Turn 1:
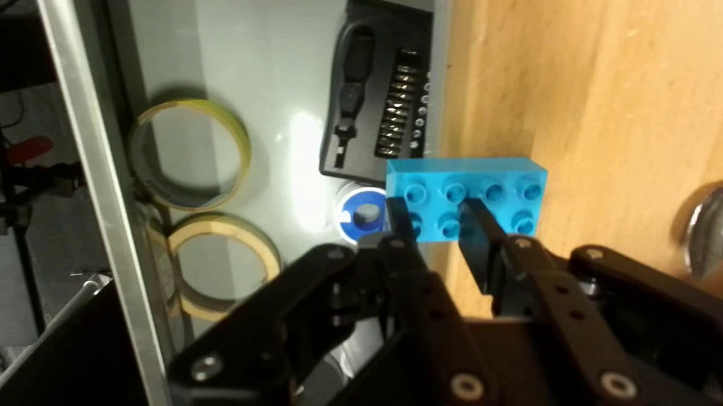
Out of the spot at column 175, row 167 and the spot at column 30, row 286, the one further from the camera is the spot at column 30, row 286.
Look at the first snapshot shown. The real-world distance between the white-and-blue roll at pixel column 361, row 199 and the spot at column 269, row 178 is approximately 77 millimetres.
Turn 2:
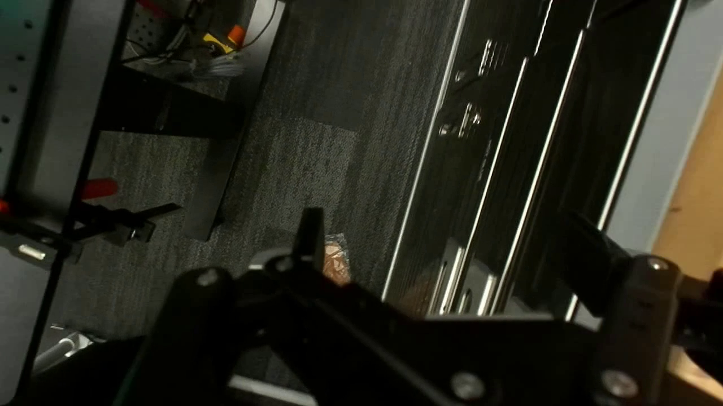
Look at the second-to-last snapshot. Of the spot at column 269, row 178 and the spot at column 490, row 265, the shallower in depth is the spot at column 490, row 265.
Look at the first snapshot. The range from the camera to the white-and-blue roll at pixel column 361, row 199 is 337 millimetres.
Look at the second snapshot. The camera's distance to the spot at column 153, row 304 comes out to 1119 millimetres.
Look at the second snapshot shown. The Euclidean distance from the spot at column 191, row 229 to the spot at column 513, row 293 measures 924 millimetres.
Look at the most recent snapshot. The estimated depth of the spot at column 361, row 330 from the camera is 82 millimetres.
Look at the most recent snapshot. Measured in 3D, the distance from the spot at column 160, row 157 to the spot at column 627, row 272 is 1130 millimetres.
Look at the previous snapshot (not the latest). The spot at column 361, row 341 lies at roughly 356 millimetres from the camera.
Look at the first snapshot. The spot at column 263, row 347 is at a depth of 84 millimetres.
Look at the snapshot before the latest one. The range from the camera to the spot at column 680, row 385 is 78 millimetres.
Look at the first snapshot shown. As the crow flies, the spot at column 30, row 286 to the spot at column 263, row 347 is 490 millimetres.
